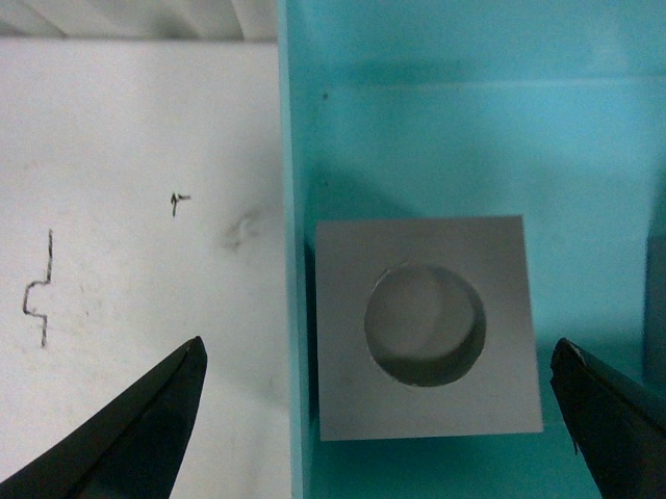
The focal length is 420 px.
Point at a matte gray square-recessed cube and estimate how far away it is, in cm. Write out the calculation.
Position in the image: (427, 352)
Endpoints: (424, 219), (431, 435)
Size in pixels = √((431 - 424)² + (435 - 219)²) = 216 px
Real size ≈ 8.6 cm
Distance from the camera = focal length × real size / size in pixels = 420 × 8.6 / 216 = 16.7 cm
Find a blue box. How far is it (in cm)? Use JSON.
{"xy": [433, 108], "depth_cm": 26.3}
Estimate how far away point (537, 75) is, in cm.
26.2
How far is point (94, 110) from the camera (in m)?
0.268
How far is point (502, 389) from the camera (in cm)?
16.4
